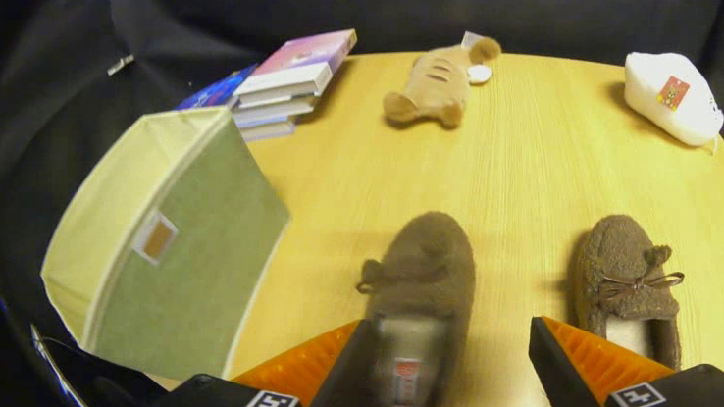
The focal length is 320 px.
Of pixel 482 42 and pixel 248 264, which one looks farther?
pixel 482 42

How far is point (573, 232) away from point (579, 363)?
0.786 feet

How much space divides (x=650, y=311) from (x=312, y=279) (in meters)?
0.31

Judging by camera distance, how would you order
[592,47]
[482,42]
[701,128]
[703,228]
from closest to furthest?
[703,228] → [701,128] → [482,42] → [592,47]

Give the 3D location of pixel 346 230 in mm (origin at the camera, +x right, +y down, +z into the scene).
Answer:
(-18, 35, 364)

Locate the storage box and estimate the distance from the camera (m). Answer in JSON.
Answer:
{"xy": [180, 242], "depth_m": 0.238}

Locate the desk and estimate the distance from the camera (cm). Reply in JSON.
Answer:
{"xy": [523, 145], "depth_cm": 37.3}

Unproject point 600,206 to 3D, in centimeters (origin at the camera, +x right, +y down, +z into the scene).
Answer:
(25.7, 0.5, 28.0)

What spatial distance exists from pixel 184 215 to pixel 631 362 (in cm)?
30.0

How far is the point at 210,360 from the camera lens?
0.26 meters

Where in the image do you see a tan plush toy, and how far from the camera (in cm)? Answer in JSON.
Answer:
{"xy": [437, 89], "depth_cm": 41.1}

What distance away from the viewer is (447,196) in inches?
13.95

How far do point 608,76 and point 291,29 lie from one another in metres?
0.75

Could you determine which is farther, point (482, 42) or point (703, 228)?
point (482, 42)

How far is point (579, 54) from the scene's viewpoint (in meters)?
0.56

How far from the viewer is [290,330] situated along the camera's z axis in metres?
0.30

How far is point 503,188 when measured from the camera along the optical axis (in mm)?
337

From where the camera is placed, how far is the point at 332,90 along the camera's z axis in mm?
600

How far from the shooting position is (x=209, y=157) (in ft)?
0.85

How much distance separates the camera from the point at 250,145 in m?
0.53
